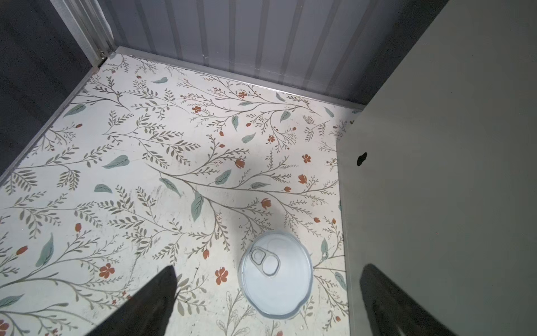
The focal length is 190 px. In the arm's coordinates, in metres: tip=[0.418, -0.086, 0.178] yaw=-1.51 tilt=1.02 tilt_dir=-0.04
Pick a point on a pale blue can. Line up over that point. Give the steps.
Pale blue can: pixel (276, 279)
Spot straight below the gripper: (248, 283)
Error right in the image ≈ 0.027 m
Error up in the image ≈ 0.003 m
Image right, in the arm's axes = (cos(yaw), sin(yaw)) = (cos(-1.51), sin(-1.51)) = (0.061, -0.998)
Image up, in the arm's axes = (-sin(yaw), cos(yaw)) = (0.998, 0.061)
Move = error right × image right + error up × image up = 0.027 × (0.061, -0.998) + 0.003 × (0.998, 0.061) = (0.005, -0.027) m
Goal = tip + move = (0.418, -0.086) + (0.005, -0.027) = (0.423, -0.113) m
Distance to move = √(0.005² + (-0.027)²) = 0.027 m
Lined up before the move (within 0.02 m)? 0.027 ≥ 0.02, so no
